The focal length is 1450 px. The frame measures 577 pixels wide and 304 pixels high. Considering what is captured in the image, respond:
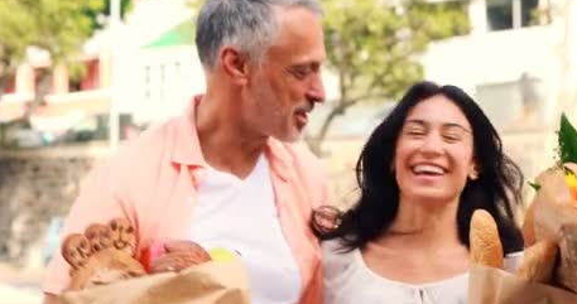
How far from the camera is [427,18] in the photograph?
18.7 metres

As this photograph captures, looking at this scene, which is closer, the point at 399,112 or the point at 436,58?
the point at 399,112

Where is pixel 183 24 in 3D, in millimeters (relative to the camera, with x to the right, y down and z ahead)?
(-1707, -2076, 23623)

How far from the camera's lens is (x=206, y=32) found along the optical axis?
8.87ft

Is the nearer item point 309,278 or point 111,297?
point 111,297

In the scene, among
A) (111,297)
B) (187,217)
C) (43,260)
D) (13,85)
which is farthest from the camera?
(13,85)

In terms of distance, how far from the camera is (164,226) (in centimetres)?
260

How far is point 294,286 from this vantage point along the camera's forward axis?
2742 mm

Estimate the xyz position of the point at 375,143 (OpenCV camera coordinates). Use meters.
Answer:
(0.18, -0.02, 3.05)

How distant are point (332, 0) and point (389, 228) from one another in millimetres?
15610

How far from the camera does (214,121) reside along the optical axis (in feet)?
9.07

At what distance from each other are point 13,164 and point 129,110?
2.30 metres

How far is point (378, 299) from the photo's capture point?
283 centimetres

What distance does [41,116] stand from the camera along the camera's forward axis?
1186 inches

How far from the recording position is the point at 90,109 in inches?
1173

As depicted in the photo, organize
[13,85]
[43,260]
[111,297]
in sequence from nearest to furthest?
[111,297] → [43,260] → [13,85]

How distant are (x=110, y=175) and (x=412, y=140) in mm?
628

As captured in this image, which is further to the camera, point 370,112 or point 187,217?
point 370,112

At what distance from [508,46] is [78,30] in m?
6.25

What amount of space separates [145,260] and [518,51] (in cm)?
1853

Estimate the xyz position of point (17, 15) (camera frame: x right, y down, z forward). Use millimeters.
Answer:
(-3832, -1925, 20471)

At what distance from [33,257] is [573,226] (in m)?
23.7

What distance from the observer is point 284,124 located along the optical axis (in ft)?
8.68
